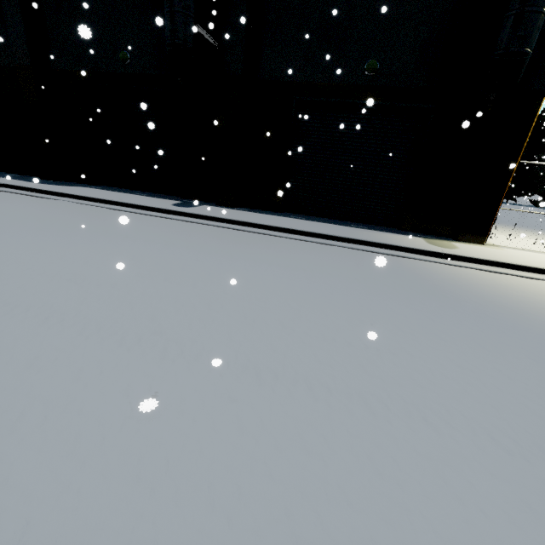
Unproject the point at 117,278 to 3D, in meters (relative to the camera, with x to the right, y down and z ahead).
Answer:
(-3.01, 0.12, 5.30)

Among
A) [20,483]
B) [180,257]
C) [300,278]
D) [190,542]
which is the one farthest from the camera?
[180,257]

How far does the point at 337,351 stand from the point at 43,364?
12.1 ft

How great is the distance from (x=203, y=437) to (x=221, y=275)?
3.75 meters

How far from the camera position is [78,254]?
6.24 meters

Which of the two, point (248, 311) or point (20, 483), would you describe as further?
point (248, 311)

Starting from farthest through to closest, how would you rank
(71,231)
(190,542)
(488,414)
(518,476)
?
(71,231)
(488,414)
(518,476)
(190,542)

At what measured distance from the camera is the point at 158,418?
8.73ft

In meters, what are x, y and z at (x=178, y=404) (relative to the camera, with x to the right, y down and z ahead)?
(-0.98, 1.37, 2.85)

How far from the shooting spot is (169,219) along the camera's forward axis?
10.2 meters

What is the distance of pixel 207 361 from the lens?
11.4 ft

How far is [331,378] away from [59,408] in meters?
2.92

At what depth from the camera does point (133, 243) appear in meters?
7.32

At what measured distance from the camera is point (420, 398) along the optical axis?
128 inches

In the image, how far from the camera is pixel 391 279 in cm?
673

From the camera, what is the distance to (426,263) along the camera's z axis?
8273 millimetres

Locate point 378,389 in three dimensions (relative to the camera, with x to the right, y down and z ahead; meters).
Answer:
(1.29, 1.43, 3.32)

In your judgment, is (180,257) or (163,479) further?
(180,257)

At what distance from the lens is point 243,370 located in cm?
339

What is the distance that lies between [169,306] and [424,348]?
4136mm

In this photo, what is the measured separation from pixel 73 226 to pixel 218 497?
28.9ft

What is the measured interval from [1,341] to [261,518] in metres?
3.72

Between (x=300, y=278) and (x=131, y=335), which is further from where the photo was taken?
(x=300, y=278)
